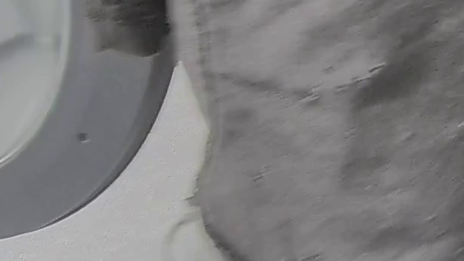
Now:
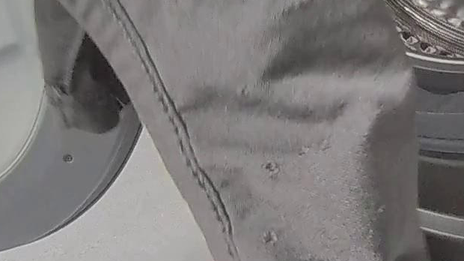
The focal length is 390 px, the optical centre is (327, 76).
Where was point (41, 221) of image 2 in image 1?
[52, 206]
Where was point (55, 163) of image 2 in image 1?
[68, 143]
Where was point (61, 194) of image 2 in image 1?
[75, 177]
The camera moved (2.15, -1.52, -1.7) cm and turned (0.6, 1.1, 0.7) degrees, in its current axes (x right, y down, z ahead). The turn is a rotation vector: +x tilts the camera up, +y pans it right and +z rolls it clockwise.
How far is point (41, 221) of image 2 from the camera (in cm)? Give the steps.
In image 1: (52, 206)
Lens distortion: too large to triangulate
Estimated depth ≈ 30.1 cm
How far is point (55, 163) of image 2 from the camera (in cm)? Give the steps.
In image 1: (68, 143)
Lens distortion: too large to triangulate
Estimated depth ≈ 29.0 cm
